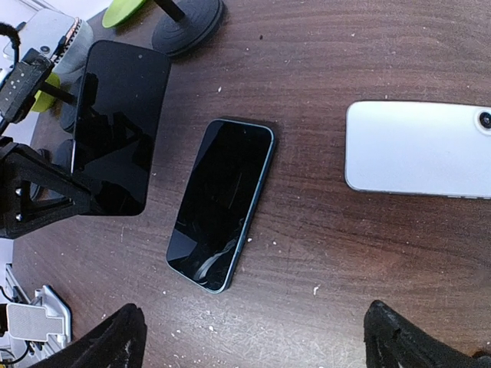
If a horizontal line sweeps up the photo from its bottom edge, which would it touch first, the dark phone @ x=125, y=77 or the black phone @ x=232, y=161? The black phone
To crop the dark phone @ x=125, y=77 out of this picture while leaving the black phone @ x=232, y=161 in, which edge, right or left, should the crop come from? Left
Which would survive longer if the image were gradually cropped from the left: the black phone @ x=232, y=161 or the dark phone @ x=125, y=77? The black phone
